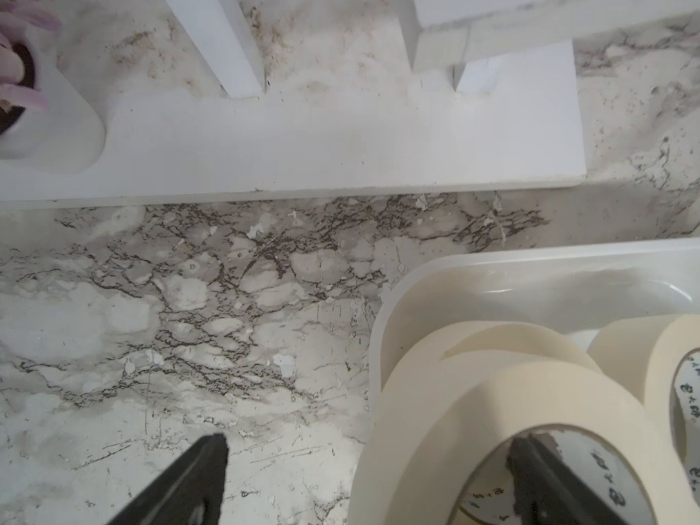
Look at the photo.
Horizontally speaking, is the art tape roll near [678, 360] right of the tool tip? (yes/no) Answer: yes
tcp to the art tape roll near [678, 360] along the approach axis, how far
No need to be exact. Tell me briefly. Answer: 0.07 meters forward.
